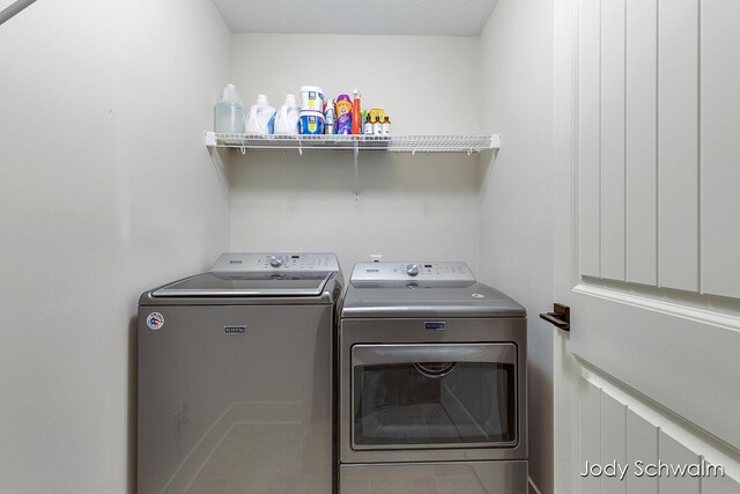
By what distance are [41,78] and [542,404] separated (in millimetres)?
2003

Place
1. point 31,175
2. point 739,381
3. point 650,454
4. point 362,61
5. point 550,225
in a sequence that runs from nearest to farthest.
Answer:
1. point 739,381
2. point 650,454
3. point 31,175
4. point 550,225
5. point 362,61

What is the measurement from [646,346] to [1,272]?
148 centimetres

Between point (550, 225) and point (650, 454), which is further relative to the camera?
point (550, 225)

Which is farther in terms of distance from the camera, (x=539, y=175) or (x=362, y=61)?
(x=362, y=61)

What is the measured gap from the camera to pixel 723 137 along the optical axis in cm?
58

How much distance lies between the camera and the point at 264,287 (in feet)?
4.63

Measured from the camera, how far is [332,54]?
7.30 ft

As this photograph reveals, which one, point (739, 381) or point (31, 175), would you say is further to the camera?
point (31, 175)

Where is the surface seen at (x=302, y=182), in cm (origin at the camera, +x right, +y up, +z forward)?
(-43, 42, 224)

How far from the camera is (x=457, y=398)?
135cm

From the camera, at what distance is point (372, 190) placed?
2.25 m

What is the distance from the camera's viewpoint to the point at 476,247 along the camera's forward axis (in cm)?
228

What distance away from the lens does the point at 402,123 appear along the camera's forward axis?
2248 millimetres

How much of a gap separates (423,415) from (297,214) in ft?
4.61

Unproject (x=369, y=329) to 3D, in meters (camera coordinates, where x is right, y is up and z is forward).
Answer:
(0.00, -0.31, 1.33)

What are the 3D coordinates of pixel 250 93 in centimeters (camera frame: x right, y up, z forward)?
(-76, 98, 222)

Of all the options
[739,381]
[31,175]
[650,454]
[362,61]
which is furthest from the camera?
[362,61]

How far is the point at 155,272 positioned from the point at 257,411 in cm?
70

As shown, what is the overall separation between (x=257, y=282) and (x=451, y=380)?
896 millimetres

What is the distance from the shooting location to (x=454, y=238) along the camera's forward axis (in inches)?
89.6

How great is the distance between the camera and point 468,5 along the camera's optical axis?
1938 mm

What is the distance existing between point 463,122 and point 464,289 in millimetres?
1183
